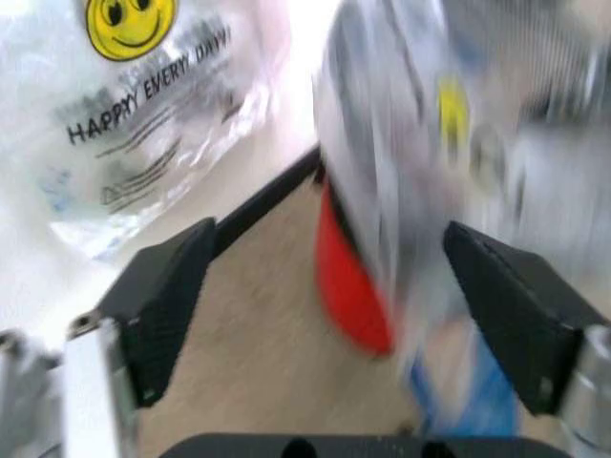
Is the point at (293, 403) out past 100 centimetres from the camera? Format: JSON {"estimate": false}
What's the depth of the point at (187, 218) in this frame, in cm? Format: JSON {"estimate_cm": 51.5}
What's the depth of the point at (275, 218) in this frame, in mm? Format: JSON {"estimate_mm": 649}
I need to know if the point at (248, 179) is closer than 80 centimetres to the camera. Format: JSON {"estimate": true}
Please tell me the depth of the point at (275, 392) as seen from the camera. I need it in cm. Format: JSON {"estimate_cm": 47.9}
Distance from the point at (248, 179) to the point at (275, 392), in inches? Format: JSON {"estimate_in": 11.3}
